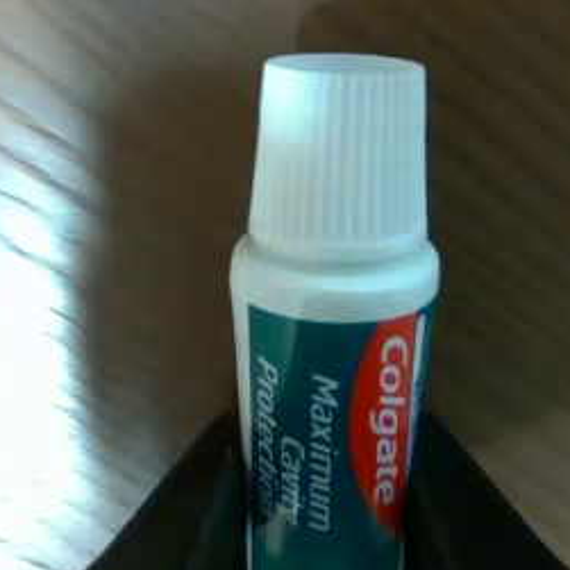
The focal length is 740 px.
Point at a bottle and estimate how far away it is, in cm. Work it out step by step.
Position in the image: (337, 264)
Edge pixels: (235, 325), (432, 325)
Size in the image = 432 - 235 = 197 px
Physical size ~ 1.8 cm
Distance from the camera = focal length * physical size / size in the image = 740 * 1.8 / 197 = 6.8 cm
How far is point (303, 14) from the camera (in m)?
0.081
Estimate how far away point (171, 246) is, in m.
0.088
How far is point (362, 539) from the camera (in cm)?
7.2
